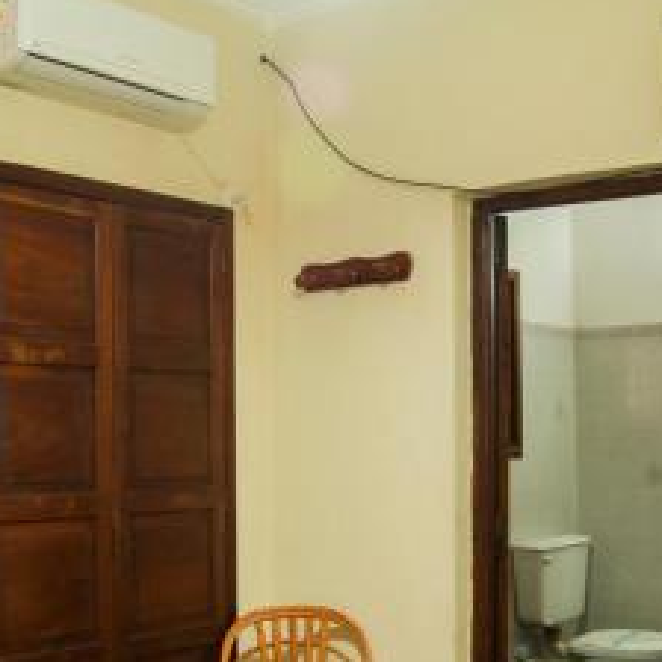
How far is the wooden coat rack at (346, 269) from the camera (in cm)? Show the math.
Opposite edges: (293, 280), (413, 265)
Physical size ~ 37.4 cm
Size in pixels = sqrt((413 - 293)**2 + (280 - 265)**2) = 121 px
Focal length ~ 1080 px
Depth = focal length * physical size / size in pixels = 1080 * 37.4 / 121 = 333.8 cm
